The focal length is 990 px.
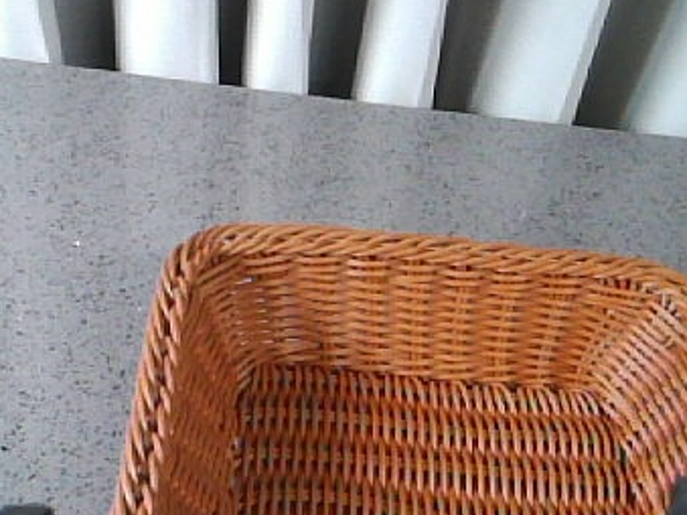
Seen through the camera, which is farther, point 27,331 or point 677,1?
point 677,1

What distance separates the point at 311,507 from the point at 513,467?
3.53 inches

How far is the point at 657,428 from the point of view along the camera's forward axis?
423 mm

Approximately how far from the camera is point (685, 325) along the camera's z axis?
1.414 feet

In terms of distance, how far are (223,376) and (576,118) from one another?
0.35 meters

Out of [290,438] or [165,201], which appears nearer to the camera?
[290,438]

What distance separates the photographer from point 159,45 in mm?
620

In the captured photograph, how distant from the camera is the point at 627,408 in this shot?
1.451 feet

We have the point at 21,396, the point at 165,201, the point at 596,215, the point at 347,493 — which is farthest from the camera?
the point at 596,215

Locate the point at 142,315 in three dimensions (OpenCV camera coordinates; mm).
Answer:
(-96, 28, 481)

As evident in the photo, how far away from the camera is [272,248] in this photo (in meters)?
0.43

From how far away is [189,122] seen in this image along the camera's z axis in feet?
1.96

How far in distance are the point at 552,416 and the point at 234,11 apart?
0.32 meters

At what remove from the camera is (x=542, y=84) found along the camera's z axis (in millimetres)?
629

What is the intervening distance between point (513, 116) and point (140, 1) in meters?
0.24

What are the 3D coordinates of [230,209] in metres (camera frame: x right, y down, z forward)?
(-0.062, -0.026, 0.547)

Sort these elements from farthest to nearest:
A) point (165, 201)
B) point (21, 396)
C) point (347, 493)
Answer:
point (165, 201) → point (21, 396) → point (347, 493)

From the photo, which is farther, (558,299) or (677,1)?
(677,1)

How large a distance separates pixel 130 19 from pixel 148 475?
1.163 feet

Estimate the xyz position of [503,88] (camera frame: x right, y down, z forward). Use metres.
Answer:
(0.103, -0.108, 0.640)

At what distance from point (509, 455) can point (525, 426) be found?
0.02m

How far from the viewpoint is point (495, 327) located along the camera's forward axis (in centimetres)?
45.0

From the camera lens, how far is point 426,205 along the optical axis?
0.57 meters
